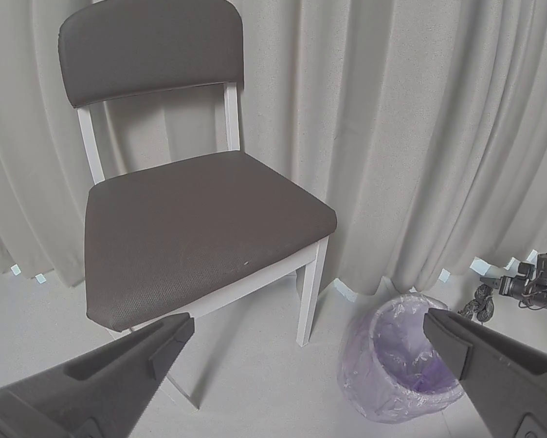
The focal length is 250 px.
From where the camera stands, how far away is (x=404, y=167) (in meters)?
0.524

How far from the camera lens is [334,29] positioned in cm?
35.7

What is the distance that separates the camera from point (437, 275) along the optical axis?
0.737 metres

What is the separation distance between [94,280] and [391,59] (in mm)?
648

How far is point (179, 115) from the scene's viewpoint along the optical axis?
22.45 inches

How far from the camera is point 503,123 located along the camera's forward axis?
0.423 metres

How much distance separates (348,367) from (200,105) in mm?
693

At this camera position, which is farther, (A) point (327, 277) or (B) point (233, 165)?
(A) point (327, 277)

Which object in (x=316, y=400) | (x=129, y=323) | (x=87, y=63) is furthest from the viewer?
(x=316, y=400)

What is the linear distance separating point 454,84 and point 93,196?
808 millimetres

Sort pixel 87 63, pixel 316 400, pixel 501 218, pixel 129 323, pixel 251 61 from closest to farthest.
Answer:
pixel 129 323 → pixel 87 63 → pixel 251 61 → pixel 316 400 → pixel 501 218

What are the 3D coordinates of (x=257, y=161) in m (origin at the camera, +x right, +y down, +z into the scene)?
(-0.038, -0.131, 0.577)

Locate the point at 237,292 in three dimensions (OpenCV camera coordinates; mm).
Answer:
(-54, 107, 369)

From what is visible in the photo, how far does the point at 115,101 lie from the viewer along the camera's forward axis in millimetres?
505

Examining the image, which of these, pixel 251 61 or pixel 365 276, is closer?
pixel 251 61

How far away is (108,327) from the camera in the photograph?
0.265 metres

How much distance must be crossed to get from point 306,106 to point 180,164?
30.6 cm

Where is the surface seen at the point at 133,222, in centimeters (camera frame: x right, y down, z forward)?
(-22.6, 0.9, 38.4)

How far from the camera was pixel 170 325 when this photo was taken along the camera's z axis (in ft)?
0.298

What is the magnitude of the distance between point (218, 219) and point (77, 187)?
1.409 ft

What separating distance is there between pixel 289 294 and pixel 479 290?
0.598 m

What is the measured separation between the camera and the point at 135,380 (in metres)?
0.064
